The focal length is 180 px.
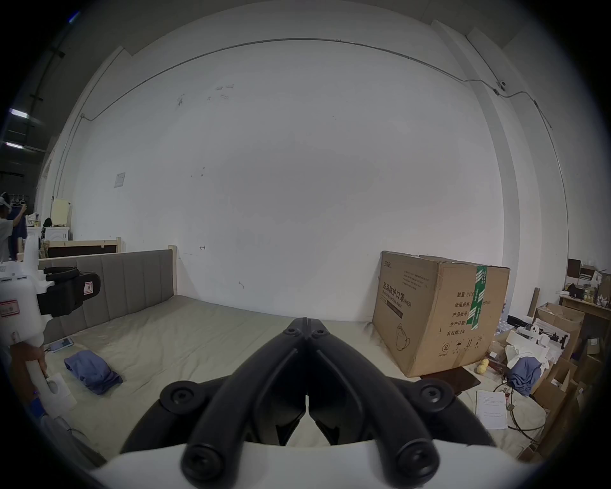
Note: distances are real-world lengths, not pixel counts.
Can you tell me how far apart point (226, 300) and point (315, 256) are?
0.725 m

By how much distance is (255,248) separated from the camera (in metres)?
1.181

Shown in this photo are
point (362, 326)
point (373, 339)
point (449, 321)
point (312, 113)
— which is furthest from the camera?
point (312, 113)

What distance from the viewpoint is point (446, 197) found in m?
1.098

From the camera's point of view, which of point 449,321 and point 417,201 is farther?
point 417,201

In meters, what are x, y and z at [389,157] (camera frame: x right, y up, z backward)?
(0.609, 0.631, -1.114)

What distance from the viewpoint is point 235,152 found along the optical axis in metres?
1.167

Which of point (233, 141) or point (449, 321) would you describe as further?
point (233, 141)

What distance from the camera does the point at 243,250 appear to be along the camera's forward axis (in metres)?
1.186

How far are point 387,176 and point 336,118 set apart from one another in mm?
575

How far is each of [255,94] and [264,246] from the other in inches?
51.02

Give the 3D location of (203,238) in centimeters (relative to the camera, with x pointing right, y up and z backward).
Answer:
(-74.4, 4.7, -119.7)

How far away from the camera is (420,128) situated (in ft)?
3.556

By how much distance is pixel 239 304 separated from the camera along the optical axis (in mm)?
1197

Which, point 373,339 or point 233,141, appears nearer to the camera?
point 373,339

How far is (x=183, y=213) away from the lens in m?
1.199

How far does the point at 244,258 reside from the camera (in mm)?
1187

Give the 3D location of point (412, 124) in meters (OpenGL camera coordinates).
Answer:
(0.871, 0.979, -1.087)

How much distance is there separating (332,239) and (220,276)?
830 mm

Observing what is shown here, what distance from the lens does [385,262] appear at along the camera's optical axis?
1.071 metres

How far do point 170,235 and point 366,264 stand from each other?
1.522 m

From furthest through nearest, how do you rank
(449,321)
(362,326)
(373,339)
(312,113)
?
1. (312,113)
2. (362,326)
3. (373,339)
4. (449,321)

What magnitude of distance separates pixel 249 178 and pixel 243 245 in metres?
0.463
